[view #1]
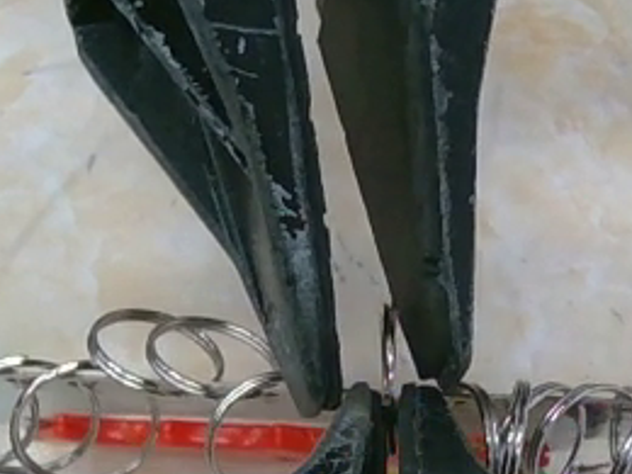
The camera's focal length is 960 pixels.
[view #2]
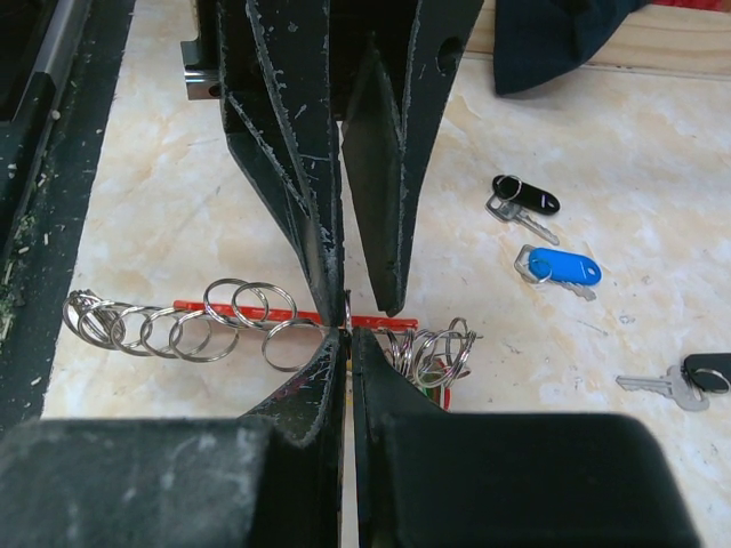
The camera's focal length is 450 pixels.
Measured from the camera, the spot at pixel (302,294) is 0.24 m away.
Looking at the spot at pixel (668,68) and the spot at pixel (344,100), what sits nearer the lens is the spot at pixel (344,100).
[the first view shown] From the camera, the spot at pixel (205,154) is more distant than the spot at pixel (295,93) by 0.03 m.
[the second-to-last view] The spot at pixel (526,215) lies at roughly 0.28 m from the camera.
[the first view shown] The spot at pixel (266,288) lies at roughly 0.14 m from the camera.
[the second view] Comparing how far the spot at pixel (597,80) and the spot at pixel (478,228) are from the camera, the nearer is the spot at pixel (478,228).
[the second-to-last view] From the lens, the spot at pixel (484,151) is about 0.29 m away.
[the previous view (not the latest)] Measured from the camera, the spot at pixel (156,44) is 0.14 m away.
